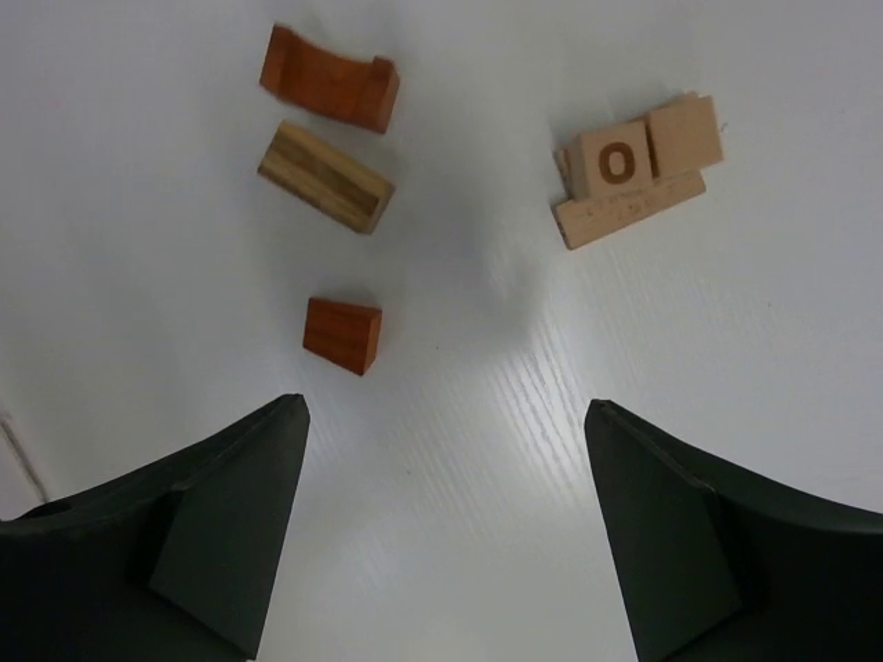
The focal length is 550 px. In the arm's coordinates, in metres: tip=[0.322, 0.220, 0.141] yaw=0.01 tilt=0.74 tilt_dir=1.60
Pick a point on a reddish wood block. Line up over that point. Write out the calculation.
Reddish wood block: pixel (341, 331)
Spot straight below the gripper: (448, 344)
Error right in the picture ≈ -0.056 m
Error up in the picture ≈ 0.010 m
Picture right, in the arm's axes = (cos(yaw), sin(yaw)) = (cos(0.01), sin(0.01)) = (1.000, 0.010)
Picture up, in the arm's axes = (-sin(yaw), cos(yaw)) = (-0.010, 1.000)
Move = error right * picture right + error up * picture up = -0.056 * (1.000, 0.010) + 0.010 * (-0.010, 1.000) = (-0.056, 0.009) m
Target = tip + move = (0.322, 0.220) + (-0.056, 0.009) = (0.266, 0.229) m
Length of the move = sqrt((-0.056)^2 + 0.009^2) = 0.057 m
Lined up before moving (within 0.02 m)? 0.057 >= 0.02, so no
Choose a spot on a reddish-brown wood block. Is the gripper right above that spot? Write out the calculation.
Reddish-brown wood block: pixel (348, 90)
Spot straight below the gripper: (448, 344)
Error right in the picture ≈ -0.050 m
Error up in the picture ≈ 0.131 m
Picture right, in the arm's axes = (cos(yaw), sin(yaw)) = (cos(0.01), sin(0.01)) = (1.000, 0.010)
Picture up, in the arm's axes = (-sin(yaw), cos(yaw)) = (-0.010, 1.000)
Move = error right * picture right + error up * picture up = -0.050 * (1.000, 0.010) + 0.131 * (-0.010, 1.000) = (-0.051, 0.131) m
Target = tip + move = (0.322, 0.220) + (-0.051, 0.131) = (0.271, 0.351) m
Length of the move = sqrt((-0.051)^2 + 0.131^2) = 0.141 m
Lined up (within 0.02 m)? 0.141 >= 0.02, so no
